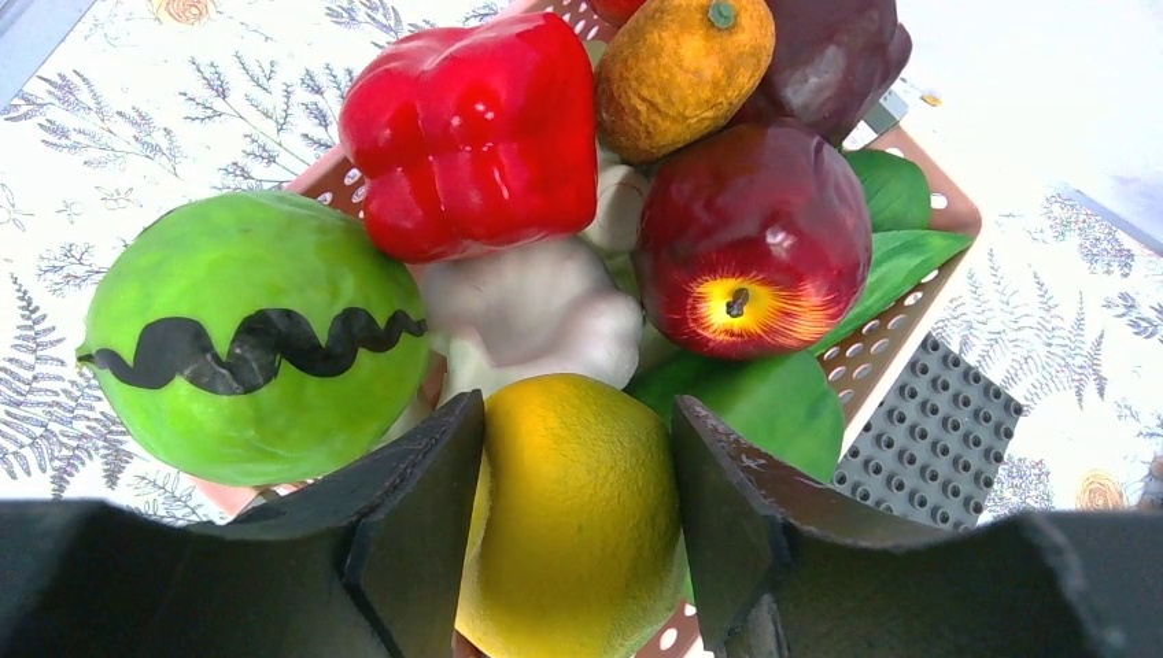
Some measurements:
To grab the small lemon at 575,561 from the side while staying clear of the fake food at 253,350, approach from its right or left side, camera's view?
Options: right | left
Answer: right
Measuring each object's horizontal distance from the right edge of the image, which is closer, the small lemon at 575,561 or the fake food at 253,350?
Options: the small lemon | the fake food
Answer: the small lemon
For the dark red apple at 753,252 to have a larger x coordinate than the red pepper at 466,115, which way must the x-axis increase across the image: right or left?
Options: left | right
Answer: right
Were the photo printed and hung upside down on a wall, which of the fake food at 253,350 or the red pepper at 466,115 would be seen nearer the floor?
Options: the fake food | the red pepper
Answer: the red pepper
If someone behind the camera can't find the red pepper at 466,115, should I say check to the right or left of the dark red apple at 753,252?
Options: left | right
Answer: left
